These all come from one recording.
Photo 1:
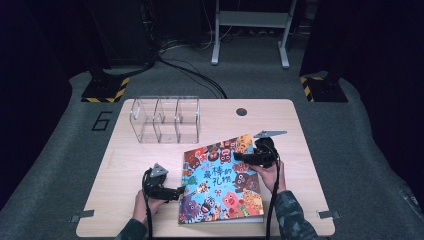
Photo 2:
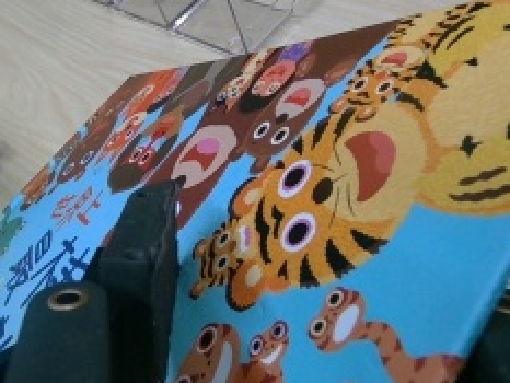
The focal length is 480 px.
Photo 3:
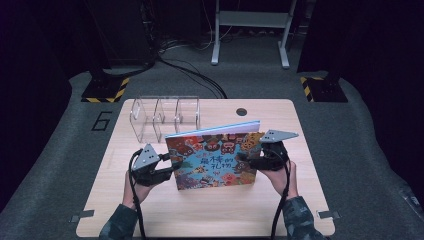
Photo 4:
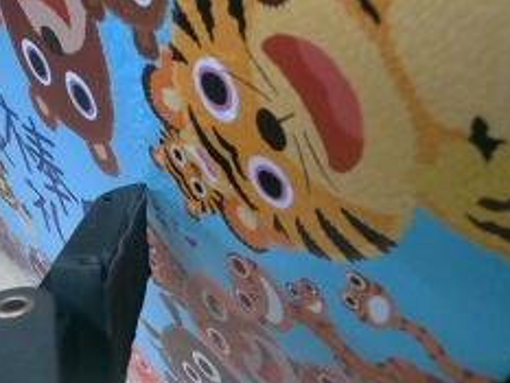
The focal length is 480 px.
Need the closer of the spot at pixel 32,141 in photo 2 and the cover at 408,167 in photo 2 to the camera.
cover at 408,167 in photo 2

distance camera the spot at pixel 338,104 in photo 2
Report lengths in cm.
11.4

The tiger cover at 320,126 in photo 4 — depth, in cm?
5.8

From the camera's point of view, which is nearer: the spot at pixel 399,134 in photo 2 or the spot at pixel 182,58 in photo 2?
spot at pixel 399,134 in photo 2

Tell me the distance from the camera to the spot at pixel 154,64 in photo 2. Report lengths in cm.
32.4

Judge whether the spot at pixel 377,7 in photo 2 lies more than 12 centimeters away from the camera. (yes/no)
yes

